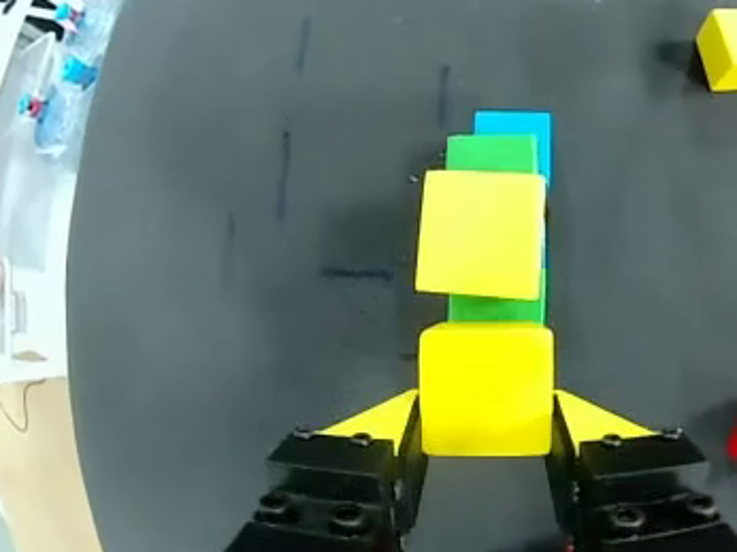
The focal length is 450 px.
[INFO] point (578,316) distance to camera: 17.7 centimeters.
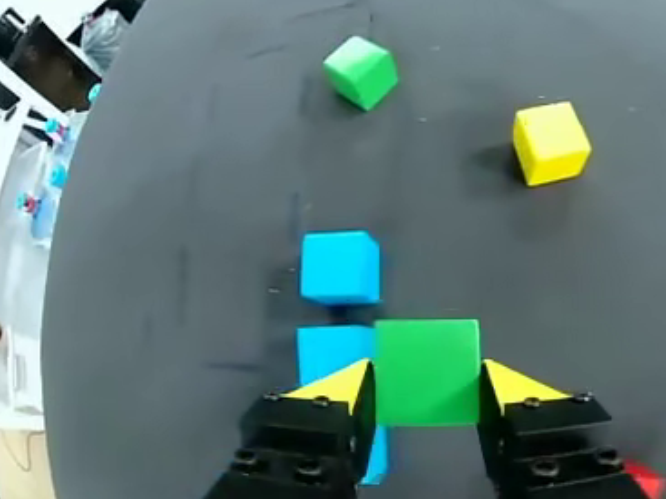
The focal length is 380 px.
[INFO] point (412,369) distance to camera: 10.1 centimeters.
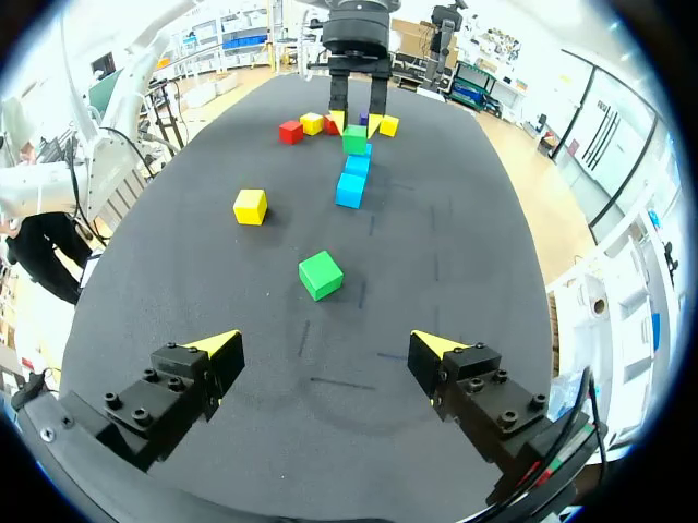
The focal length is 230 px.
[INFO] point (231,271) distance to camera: 23.1 centimeters.
